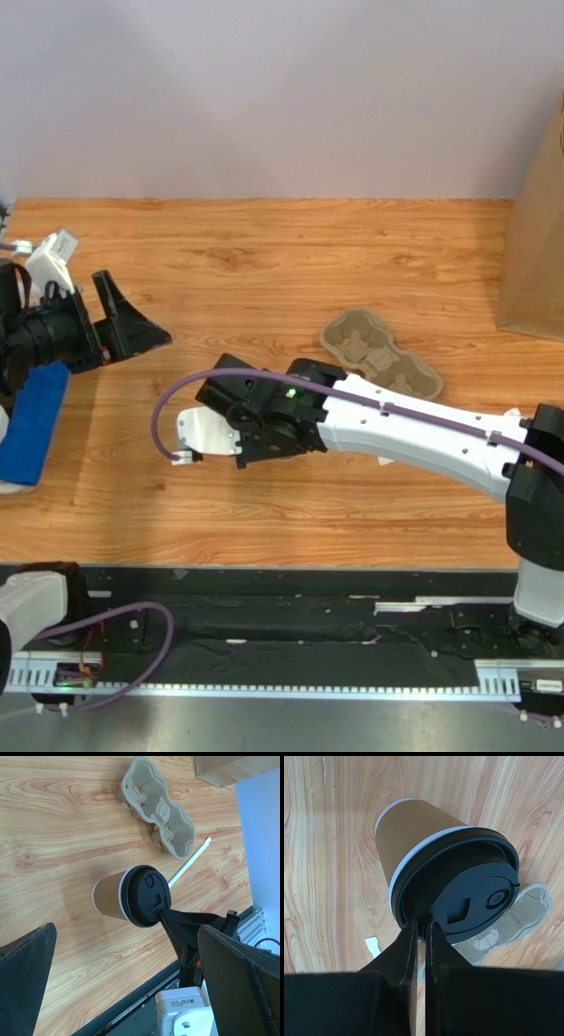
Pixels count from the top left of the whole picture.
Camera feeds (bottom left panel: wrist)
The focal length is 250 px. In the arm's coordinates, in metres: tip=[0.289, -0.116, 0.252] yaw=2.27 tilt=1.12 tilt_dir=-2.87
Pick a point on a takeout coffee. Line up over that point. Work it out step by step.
Takeout coffee: at (112, 894)
Where the gripper would land: (9, 923)
Gap right in the picture: about 0.119 m
Gap up in the picture: about 0.042 m
Picture right, in the arm's axes = (cos(yaw), sin(yaw)) = (cos(2.27), sin(2.27)) = (-0.644, 0.765)
Picture up, in the arm's axes = (-sin(yaw), cos(yaw)) = (-0.765, -0.644)
Move = gap right * picture right + gap up * picture up = 0.119 * (-0.644, 0.765) + 0.042 * (-0.765, -0.644) = (-0.109, 0.064) m
New position = tip + move = (0.289, -0.116) + (-0.109, 0.064) = (0.180, -0.052) m
Distance to move = sqrt((-0.109)^2 + 0.064^2) = 0.126 m
Already lined up (within 0.02 m)? 0.126 >= 0.02, so no
